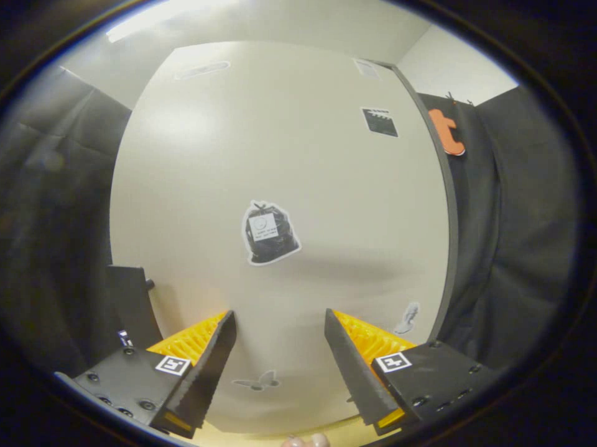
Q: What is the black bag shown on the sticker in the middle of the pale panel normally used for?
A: A bag like that is normally used for holding rubbish.
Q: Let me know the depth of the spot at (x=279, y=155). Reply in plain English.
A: Maybe 151 mm.
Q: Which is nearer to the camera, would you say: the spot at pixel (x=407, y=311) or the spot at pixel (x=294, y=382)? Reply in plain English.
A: The spot at pixel (x=294, y=382) is closest.
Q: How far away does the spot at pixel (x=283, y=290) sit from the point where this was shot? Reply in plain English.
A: It's 143 mm away.
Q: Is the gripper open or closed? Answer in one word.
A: Open
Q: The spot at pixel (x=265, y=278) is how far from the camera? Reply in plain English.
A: 141 mm.
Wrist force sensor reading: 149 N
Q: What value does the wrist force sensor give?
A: The wrist force sensor reads 149 N.
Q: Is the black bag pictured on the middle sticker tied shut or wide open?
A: The bag in the picture is tied shut at the top.
